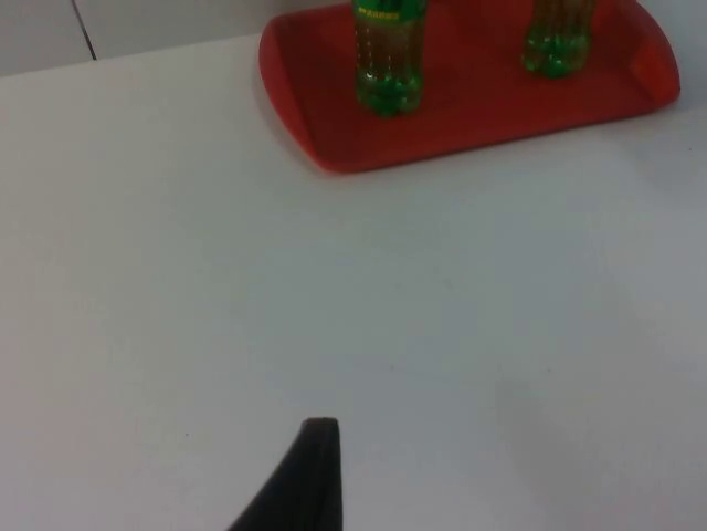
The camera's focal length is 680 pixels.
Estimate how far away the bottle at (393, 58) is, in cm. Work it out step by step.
Physical size ≈ 5.6 cm
Endpoints: (357, 58), (421, 58)
Size in pixels = 421 - 357 = 64 px
Depth = focal length × physical size / size in pixels = 680 × 5.6 / 64 = 59.5 cm
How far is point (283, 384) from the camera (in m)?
0.454
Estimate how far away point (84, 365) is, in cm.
46.8
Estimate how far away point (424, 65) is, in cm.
67.3
